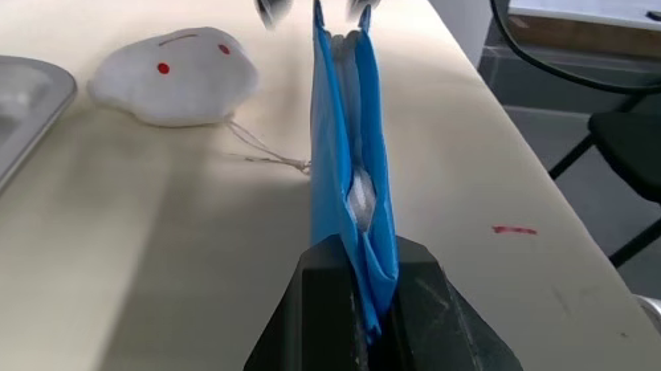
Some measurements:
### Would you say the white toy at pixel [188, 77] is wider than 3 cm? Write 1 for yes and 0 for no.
1

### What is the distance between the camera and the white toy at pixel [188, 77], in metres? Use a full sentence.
The depth of the white toy at pixel [188, 77] is 0.286 m.

